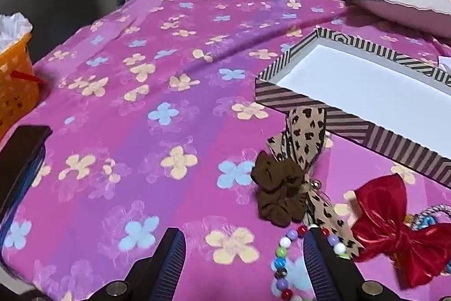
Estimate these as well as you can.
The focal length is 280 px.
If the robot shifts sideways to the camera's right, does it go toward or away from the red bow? Toward
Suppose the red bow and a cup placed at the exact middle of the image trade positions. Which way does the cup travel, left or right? Right
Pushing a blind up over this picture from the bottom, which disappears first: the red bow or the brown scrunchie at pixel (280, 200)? The red bow
